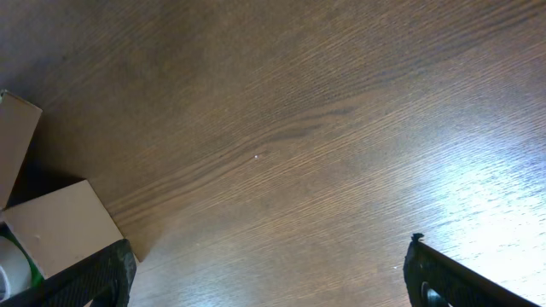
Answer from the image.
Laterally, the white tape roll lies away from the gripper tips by 30.5 centimetres left.
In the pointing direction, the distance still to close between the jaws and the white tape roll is 16.3 centimetres.
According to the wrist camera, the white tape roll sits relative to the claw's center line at 20.0 centimetres down.
